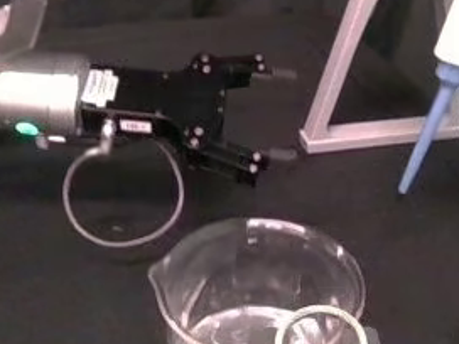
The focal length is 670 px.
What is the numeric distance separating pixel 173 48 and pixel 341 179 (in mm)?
325

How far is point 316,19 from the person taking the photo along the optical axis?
2.989ft

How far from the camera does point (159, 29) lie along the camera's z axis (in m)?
0.866

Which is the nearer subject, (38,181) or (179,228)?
(179,228)

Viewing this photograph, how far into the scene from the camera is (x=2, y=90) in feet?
1.451

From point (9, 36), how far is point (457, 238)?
0.367m

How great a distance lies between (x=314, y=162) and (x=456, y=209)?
133 mm

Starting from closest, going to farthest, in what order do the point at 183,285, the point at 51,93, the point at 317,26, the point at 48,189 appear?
the point at 183,285 < the point at 51,93 < the point at 48,189 < the point at 317,26

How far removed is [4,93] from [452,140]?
16.61 inches

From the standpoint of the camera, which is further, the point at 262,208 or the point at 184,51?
the point at 184,51

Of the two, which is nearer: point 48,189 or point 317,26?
point 48,189

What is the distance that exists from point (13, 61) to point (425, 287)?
1.087ft

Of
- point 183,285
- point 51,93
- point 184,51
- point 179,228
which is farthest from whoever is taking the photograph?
point 184,51

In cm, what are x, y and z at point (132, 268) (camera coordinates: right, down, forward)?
(-6.9, 7.0, 48.8)

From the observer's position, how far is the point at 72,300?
46.2 centimetres

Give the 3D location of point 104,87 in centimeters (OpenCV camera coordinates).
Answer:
(-8.6, -5.9, 46.1)

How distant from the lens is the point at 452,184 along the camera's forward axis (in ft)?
1.921

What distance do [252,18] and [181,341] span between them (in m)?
0.692

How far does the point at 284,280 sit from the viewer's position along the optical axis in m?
0.353

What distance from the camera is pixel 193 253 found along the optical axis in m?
0.329

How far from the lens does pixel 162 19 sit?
0.898 m

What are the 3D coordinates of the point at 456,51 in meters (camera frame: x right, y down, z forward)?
(0.139, -0.074, 0.396)

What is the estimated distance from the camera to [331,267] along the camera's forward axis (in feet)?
1.085
